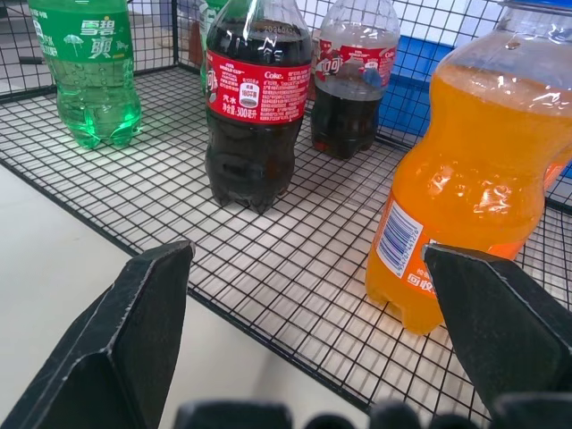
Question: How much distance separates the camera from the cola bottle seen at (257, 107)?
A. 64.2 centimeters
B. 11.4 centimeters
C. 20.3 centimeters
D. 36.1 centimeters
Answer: C

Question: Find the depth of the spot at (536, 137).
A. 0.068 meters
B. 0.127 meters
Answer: B

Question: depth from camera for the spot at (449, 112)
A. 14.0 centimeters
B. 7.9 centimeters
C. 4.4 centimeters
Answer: A

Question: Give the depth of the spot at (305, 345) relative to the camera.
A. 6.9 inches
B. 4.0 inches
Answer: A

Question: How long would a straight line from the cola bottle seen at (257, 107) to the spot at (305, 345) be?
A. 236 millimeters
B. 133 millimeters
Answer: B

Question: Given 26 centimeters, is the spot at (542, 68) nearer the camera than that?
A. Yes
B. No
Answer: A

